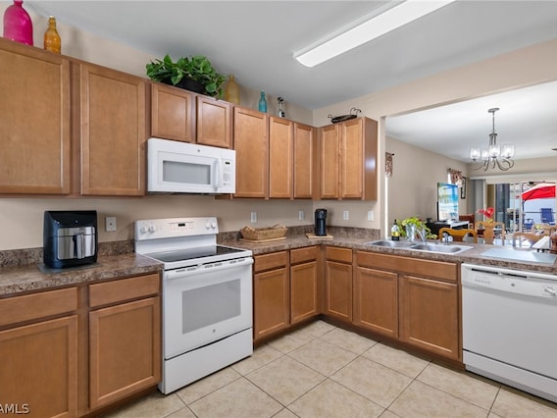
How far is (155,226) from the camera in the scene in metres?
2.33

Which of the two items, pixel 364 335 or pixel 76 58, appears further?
pixel 364 335

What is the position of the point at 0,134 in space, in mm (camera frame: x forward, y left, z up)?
(1556, 1573, 418)

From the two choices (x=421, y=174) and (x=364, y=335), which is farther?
(x=421, y=174)

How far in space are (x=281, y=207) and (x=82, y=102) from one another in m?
2.29

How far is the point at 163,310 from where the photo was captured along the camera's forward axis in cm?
191

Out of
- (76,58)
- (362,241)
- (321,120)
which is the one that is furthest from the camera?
(321,120)

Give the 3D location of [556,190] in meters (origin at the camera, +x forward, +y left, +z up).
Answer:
(7.87, -7.65, 0.50)

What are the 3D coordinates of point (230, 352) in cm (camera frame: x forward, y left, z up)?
(226, 39, -116)

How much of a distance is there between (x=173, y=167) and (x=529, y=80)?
295 cm

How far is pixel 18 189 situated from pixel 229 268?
1.42 metres

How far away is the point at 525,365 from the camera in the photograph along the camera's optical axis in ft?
6.38

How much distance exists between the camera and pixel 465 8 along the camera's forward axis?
1.88 m

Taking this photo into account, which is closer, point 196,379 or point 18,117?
point 18,117

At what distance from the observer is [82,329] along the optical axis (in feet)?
5.24

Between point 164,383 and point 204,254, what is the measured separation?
2.99ft

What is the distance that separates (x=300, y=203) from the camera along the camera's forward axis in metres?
3.78

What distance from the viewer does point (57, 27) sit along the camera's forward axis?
1990mm

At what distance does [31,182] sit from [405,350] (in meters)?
3.13

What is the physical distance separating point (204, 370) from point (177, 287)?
27.7 inches

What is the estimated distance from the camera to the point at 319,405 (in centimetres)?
185

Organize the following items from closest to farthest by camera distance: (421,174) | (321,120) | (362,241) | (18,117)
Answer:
(18,117) < (362,241) < (321,120) < (421,174)

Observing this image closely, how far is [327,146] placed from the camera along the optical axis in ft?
11.3
